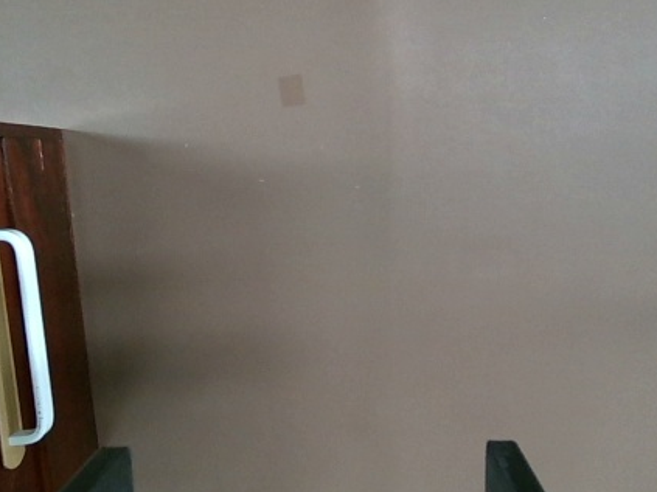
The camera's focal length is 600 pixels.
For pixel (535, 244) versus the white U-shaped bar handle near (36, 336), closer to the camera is the white U-shaped bar handle near (36, 336).
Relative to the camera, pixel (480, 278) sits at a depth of 62.3 cm.
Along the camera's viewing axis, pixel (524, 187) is 60.7 cm out.
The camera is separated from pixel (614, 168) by 60.4 cm.
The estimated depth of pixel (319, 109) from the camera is 59.4 cm.
